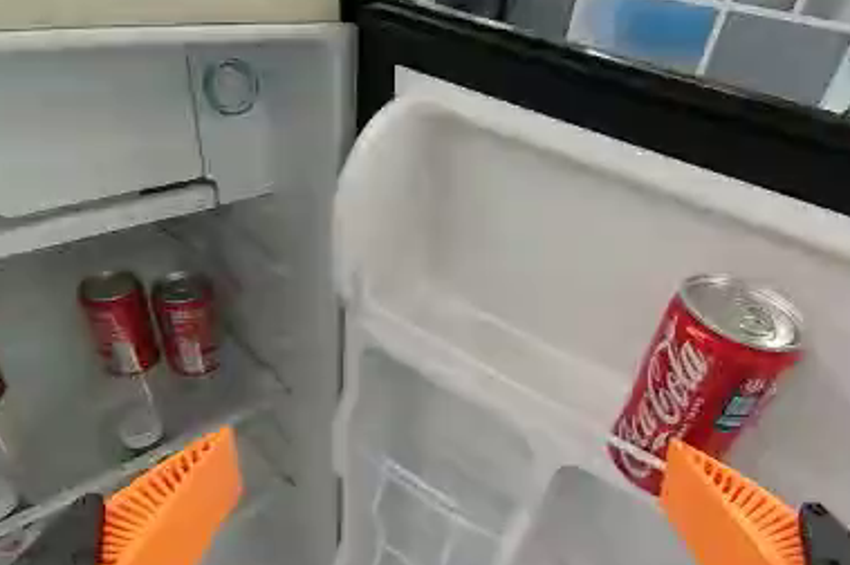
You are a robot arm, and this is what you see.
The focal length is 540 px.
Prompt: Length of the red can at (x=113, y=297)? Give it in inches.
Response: ~4.4 inches

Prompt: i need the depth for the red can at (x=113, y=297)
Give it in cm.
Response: ~52.1 centimetres

